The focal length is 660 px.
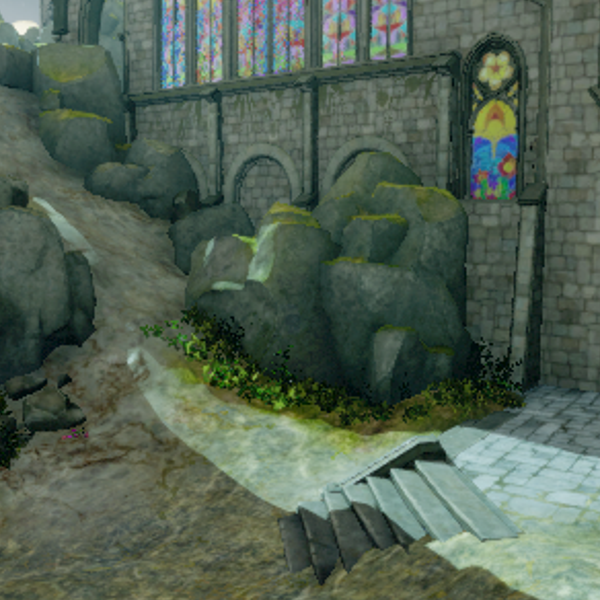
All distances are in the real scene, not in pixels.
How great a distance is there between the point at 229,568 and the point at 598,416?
10.5 metres

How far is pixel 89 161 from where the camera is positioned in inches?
1102

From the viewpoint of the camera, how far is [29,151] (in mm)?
26818

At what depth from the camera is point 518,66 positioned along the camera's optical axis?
2011cm

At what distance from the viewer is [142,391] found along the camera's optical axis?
18.2 meters

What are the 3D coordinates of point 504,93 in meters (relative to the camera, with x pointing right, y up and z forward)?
(6.80, 6.82, 20.69)

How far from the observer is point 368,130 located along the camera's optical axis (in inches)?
928

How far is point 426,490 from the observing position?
1226 cm

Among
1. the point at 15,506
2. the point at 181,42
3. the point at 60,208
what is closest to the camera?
the point at 15,506

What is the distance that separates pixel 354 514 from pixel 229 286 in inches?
408

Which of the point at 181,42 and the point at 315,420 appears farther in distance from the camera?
the point at 181,42

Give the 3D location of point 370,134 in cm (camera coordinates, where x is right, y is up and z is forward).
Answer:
(271, 601, 2353)

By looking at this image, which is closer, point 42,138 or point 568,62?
point 568,62

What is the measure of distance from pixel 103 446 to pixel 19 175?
1322 centimetres

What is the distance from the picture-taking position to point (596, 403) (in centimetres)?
1779

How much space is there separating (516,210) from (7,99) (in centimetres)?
2088

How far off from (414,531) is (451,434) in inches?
189

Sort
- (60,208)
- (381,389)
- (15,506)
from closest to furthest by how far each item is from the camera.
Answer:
(15,506) → (381,389) → (60,208)

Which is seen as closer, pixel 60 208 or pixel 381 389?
pixel 381 389

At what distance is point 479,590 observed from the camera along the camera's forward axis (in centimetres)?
777

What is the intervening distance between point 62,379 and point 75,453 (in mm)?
2603

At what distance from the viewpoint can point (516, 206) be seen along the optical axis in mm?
19983

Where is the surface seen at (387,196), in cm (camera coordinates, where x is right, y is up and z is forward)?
(290, 333, 2067)
